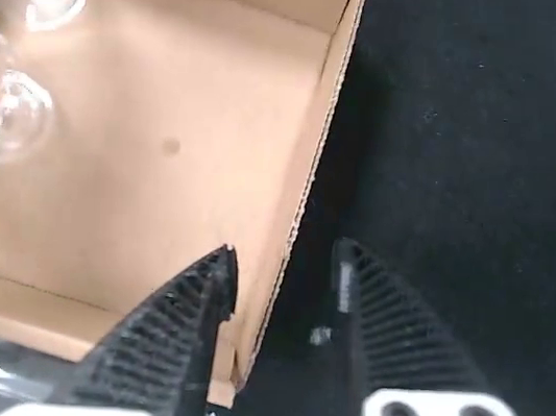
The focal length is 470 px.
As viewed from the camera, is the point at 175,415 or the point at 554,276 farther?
the point at 554,276

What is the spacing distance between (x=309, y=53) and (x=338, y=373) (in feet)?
0.420

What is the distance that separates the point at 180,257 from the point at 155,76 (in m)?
0.074

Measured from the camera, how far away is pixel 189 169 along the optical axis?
188 mm

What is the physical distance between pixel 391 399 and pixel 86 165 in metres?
0.150

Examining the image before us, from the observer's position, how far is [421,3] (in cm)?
20.1

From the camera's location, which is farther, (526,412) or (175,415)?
(526,412)

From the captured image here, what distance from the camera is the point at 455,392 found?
0.084 metres

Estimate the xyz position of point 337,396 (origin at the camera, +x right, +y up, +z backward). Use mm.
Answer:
(22, -69, -175)

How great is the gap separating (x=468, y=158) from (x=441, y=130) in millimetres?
16

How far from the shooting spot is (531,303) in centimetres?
18.2

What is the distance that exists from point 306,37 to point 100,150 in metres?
0.096

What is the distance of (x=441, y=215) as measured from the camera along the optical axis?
187mm

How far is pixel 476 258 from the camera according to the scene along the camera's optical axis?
7.27 inches

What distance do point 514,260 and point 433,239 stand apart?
3.2 centimetres

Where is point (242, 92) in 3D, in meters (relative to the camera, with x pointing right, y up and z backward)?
(-0.015, 0.048, -0.193)

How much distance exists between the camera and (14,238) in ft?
0.590

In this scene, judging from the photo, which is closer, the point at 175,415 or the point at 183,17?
the point at 175,415

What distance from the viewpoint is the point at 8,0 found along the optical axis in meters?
0.191

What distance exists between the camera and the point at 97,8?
0.644 ft

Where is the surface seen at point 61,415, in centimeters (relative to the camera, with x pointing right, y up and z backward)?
(-3.5, -3.4, -7.8)
